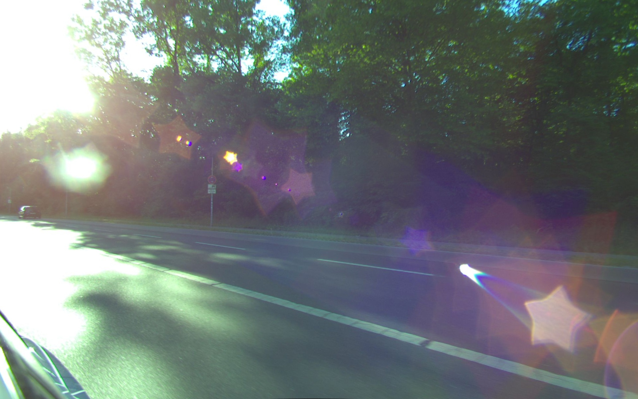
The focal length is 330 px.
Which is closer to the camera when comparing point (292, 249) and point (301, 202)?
point (292, 249)

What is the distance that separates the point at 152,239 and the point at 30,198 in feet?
239

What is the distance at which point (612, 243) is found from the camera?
10958 millimetres

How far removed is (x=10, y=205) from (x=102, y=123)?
43801 millimetres

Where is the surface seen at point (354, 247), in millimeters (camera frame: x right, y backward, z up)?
(1278, -10458, -1516)

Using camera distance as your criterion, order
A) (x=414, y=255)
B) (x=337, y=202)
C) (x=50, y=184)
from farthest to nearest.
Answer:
1. (x=50, y=184)
2. (x=337, y=202)
3. (x=414, y=255)

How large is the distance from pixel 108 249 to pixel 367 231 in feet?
37.7

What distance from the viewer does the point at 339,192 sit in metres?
21.3

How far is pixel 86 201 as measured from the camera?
165 ft

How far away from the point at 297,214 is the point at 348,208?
3.74m

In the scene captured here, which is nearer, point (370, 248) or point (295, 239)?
point (370, 248)

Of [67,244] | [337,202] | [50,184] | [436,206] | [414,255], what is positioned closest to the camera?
[414,255]

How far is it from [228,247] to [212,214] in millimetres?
19303

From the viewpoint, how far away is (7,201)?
69.2m

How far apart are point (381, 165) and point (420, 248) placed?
10719 millimetres

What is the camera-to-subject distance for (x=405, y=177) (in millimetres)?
19174

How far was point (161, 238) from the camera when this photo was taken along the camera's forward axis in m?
14.8

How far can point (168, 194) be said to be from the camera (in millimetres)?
31340

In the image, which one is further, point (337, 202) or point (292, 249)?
point (337, 202)

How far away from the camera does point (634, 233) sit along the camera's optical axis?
10886 millimetres

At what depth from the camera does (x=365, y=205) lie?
18.4 metres

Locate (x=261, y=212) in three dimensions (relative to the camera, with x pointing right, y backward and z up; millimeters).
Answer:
(-4198, -26294, -1117)

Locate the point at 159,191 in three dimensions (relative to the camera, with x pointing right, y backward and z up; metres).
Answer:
(-14.96, -32.08, 0.65)
